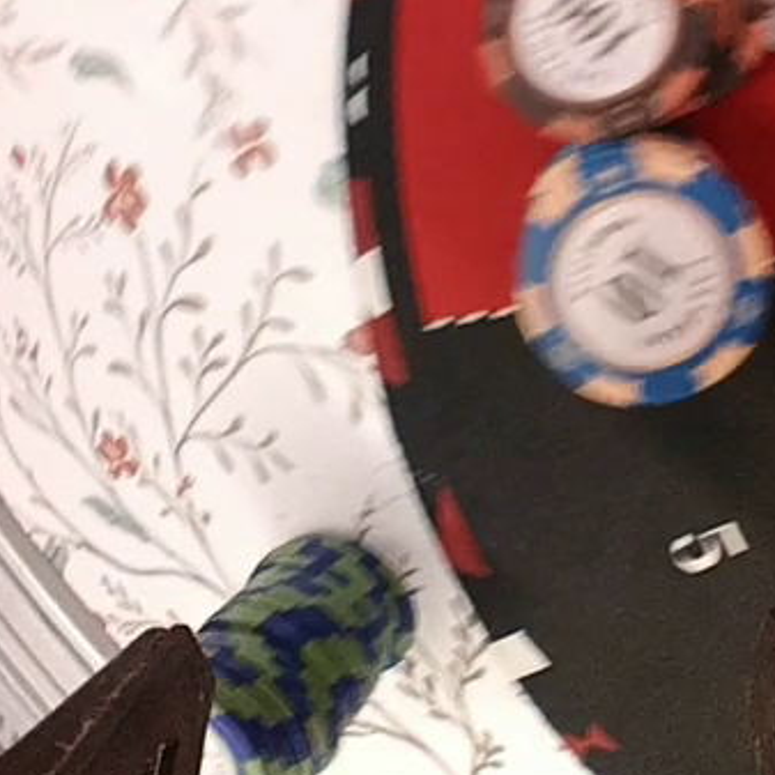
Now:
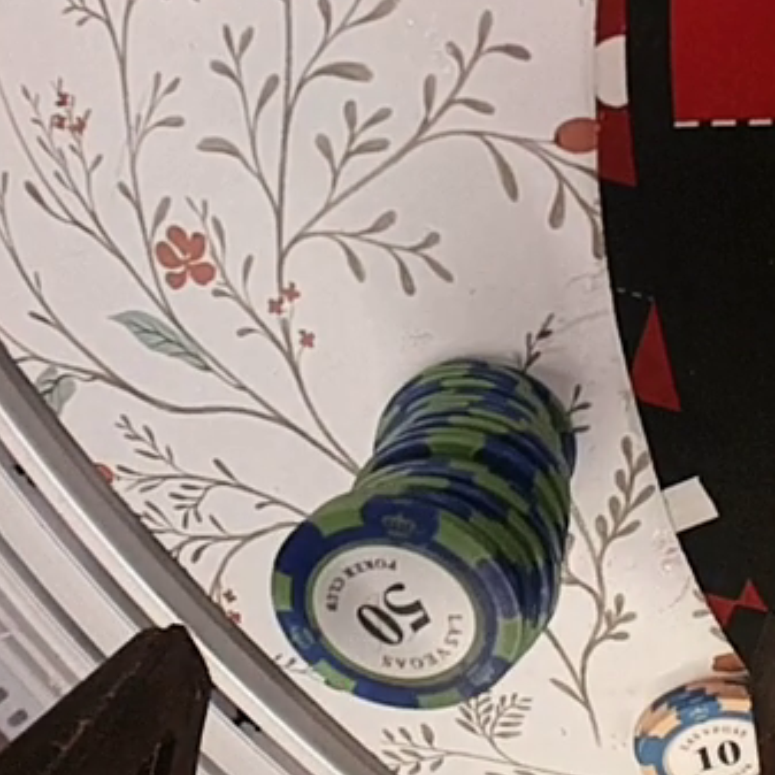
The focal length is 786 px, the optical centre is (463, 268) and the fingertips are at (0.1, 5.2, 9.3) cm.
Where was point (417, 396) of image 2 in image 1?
[277, 567]
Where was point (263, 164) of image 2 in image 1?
[150, 382]
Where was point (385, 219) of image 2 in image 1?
[237, 422]
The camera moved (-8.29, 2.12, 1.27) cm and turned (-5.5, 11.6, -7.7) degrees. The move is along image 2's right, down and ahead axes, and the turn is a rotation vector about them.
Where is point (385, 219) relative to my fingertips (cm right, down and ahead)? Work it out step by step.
In image 1: (237, 422)
Lens distortion: small
Corrected for the turn = (237, 422) rotated by (5.5, -11.6, 7.7) degrees = (40, 310)
Disparity in x = 40 - 385 = -345 px
Pixels from centre = 40 - 463 = -423 px
Depth = (focal length * move right - pixels from centre * move ahead) / disparity = (786 * (-8.29) - (-423) * 1.27) / (-345) = (-6515.94 - (-537.21)) / (-345) = -5978.73 / (-345) = 17.3 cm
Right of the camera = (x - centre x) * depth / focal length = (385 - 463) * 17.3 / 786 = -1.7 cm
Down from the camera = (y - centre y) * depth / focal length = (219 - 268) * 17.3 / 786 = -1.1 cm
Offset = (right, down, depth) - fingertips = (-1.7, -1.1, 17.3) - (0.1, 5.2, 9.3) = (-1.8, -6.3, 8.0) cm
If I closed now, would that point be between the fingertips? no
